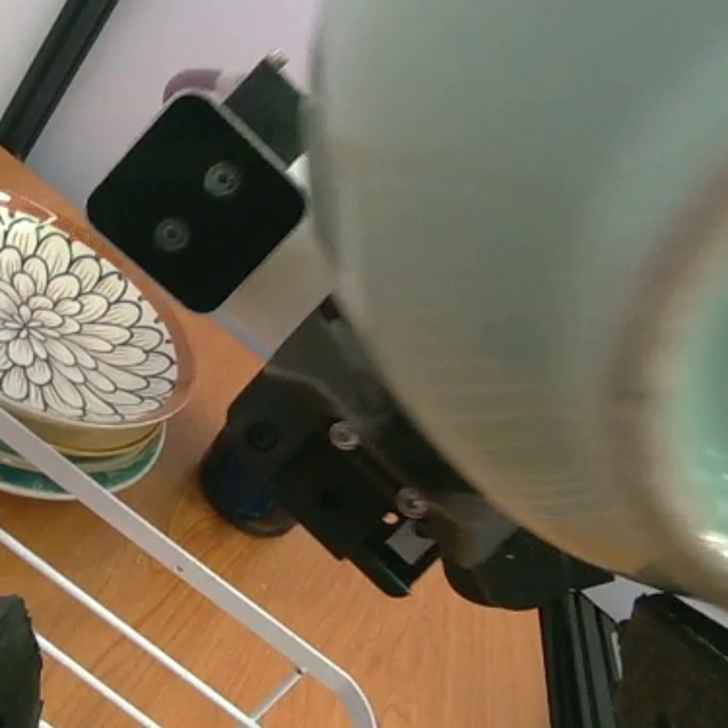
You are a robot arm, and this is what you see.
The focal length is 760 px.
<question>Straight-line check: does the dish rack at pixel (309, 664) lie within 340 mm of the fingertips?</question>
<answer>Yep</answer>
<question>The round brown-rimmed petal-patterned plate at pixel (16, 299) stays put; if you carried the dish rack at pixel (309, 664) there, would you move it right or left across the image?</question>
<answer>Left</answer>
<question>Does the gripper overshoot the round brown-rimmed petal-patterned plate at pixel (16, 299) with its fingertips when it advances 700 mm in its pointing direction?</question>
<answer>Yep</answer>
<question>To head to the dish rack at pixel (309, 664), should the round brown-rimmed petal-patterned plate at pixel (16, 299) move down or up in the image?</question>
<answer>Down</answer>
